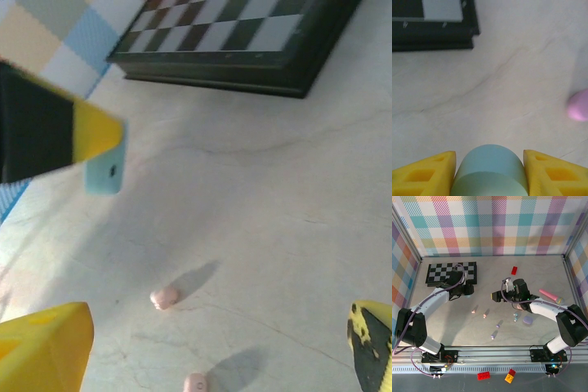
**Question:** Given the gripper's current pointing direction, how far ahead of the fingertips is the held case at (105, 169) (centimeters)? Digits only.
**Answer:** 12.8

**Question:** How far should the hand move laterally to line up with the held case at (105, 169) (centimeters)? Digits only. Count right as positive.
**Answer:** -7.4

